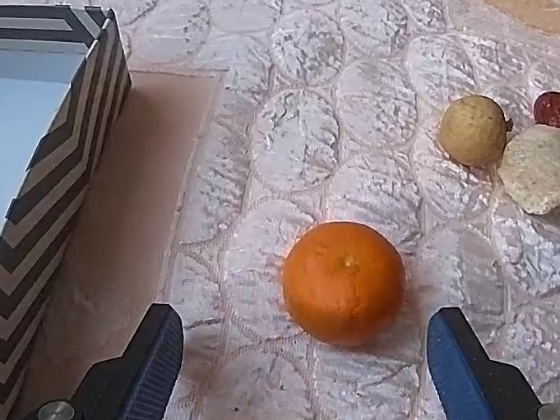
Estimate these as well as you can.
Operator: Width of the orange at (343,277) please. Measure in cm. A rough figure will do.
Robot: 3
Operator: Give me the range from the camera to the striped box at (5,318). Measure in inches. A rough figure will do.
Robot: 4
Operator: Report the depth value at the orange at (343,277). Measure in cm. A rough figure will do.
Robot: 12
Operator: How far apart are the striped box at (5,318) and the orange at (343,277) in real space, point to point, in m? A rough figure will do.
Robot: 0.08
